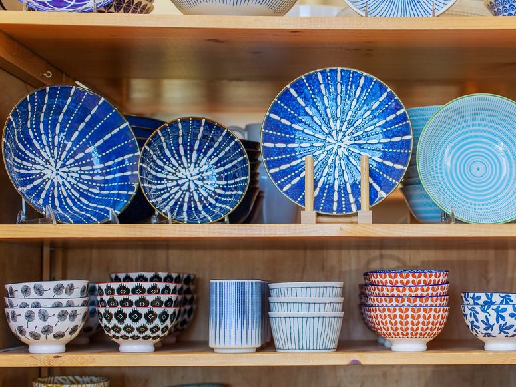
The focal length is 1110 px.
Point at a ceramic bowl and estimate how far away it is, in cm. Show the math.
Position in the image: (407, 290)
Edge pixels: (363, 291), (449, 290)
Size in the image = √((449 − 363)² + (291 − 290)²) = 86 px
Physical size ≈ 14.5 cm
Depth = focal length × physical size ÷ size in the image = 1110 × 14.5 ÷ 86 = 187.2 cm
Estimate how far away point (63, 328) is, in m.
1.874
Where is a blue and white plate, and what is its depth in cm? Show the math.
Position in the image: (337, 138)
Edge pixels: (261, 138), (411, 137)
Size in the image = √((411 − 261)² + (138 − 137)²) = 150 px
Physical size ≈ 26.5 cm
Depth = focal length × physical size ÷ size in the image = 1110 × 26.5 ÷ 150 = 196.1 cm
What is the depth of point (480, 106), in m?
2.006
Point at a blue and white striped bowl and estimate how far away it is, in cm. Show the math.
Position in the image: (307, 290)
Edge pixels: (269, 290), (343, 288)
Size in the image = √((343 − 269)² + (290 − 288)²) = 74 px
Physical size ≈ 12.6 cm
Depth = focal length × physical size ÷ size in the image = 1110 × 12.6 ÷ 74 = 189.0 cm
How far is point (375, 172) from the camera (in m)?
1.960
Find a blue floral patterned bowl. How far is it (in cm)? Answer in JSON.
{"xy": [501, 324], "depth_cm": 187.9}
